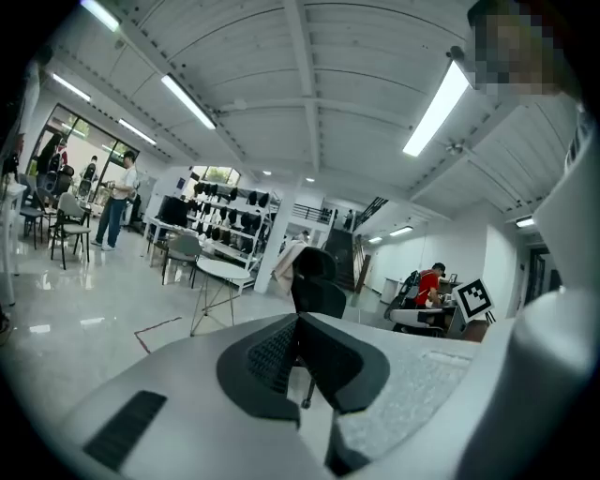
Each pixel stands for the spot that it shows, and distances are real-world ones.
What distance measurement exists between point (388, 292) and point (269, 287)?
3.490m

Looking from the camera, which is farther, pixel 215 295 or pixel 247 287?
pixel 247 287

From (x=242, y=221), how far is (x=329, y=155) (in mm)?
2031

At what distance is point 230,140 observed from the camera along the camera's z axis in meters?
2.530

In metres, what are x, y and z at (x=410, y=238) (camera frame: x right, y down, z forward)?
(3.602, -0.122, 3.903)

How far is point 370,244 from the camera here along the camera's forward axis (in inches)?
190.41

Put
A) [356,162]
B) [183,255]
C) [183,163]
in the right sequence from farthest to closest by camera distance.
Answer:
[183,163] > [356,162] > [183,255]

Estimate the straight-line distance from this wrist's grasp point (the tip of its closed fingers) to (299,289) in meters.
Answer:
0.820

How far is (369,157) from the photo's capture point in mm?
2109

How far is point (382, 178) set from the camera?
251.1 cm

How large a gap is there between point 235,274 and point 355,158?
8.656 ft

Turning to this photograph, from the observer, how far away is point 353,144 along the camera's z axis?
1953mm

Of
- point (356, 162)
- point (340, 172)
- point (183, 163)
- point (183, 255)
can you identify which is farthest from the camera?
point (183, 163)

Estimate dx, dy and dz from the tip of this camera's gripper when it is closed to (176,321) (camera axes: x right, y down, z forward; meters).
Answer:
(-1.229, 0.740, 0.951)

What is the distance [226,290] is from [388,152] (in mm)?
3545

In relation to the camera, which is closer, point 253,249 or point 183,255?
point 183,255

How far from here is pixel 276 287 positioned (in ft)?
10.310

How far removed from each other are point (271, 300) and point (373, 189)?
9.771 ft

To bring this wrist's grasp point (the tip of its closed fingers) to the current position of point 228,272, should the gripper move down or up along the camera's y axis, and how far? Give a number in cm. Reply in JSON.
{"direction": "down", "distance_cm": 21.2}

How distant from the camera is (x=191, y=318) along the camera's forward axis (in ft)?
3.989

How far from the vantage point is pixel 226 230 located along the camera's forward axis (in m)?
2.461

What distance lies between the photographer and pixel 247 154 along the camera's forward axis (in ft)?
10.097

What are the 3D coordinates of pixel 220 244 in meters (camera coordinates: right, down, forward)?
(-1.655, 0.040, 2.825)

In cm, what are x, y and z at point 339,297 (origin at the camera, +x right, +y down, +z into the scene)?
(18.5, 24.7, 59.7)

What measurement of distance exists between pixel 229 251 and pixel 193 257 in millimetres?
743

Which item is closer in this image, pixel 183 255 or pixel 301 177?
pixel 183 255

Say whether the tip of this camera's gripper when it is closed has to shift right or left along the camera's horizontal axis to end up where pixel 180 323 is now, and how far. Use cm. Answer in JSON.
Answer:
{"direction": "left", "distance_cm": 117.3}
